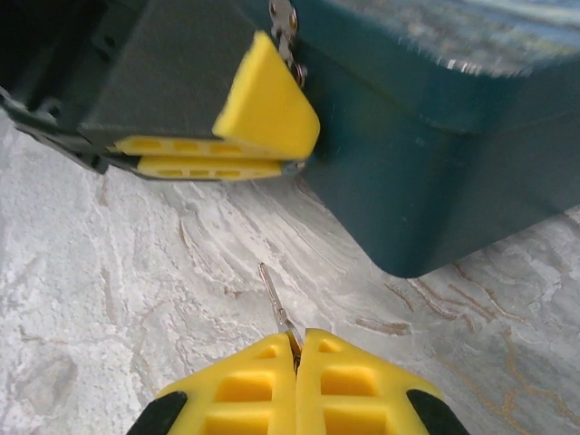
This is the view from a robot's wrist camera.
distance camera to the box seen at column 435, row 154 - 9 centimetres
pixel column 139, row 149 vs the thin silver key seen at column 275, row 299 nearer - pixel column 139, row 149
pixel column 236, row 85 z-depth - 10 centimetres
